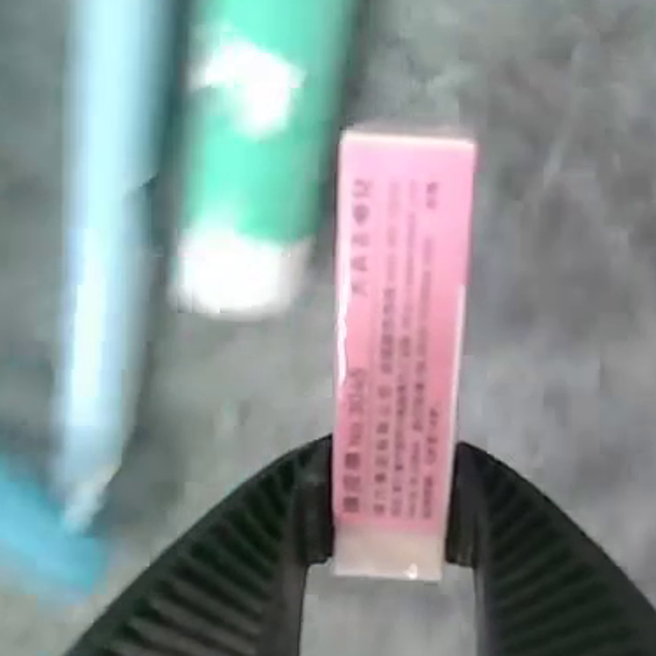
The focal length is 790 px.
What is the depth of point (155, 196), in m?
0.140
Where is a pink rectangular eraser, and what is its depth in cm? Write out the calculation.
Location: (400, 305)
Opposite edges: (336, 349), (459, 357)
Span in the image = √((459 - 336)² + (357 - 349)²) = 123 px
True span ≈ 1.7 cm
Distance from the camera = focal length · true span / span in the image = 790 · 1.7 / 123 = 10.9 cm
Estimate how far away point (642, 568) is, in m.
0.172
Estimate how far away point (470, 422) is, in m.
0.159
